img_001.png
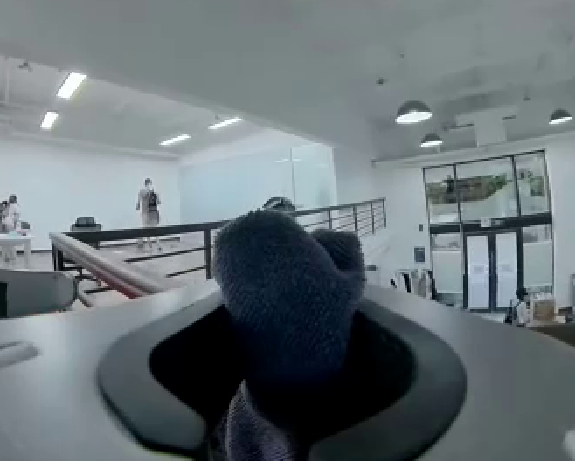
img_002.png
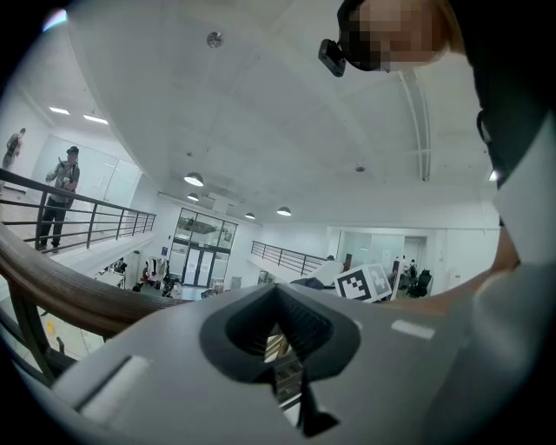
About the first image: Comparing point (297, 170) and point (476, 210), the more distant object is point (476, 210).
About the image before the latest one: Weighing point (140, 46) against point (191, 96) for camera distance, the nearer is point (140, 46).
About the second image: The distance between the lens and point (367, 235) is 4.43 meters.
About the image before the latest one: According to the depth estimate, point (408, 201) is 6.45 meters from the camera.
